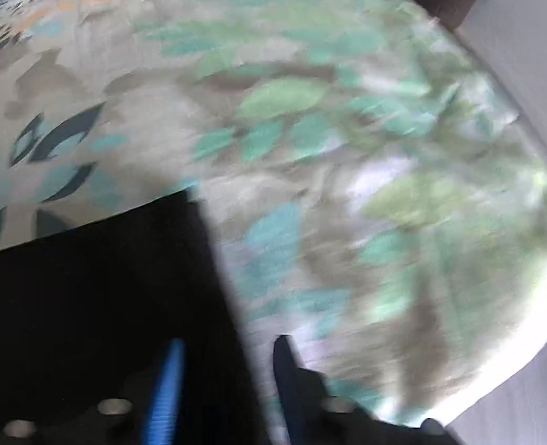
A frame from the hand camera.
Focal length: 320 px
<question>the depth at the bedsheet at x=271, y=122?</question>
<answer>The depth is 0.186 metres.</answer>
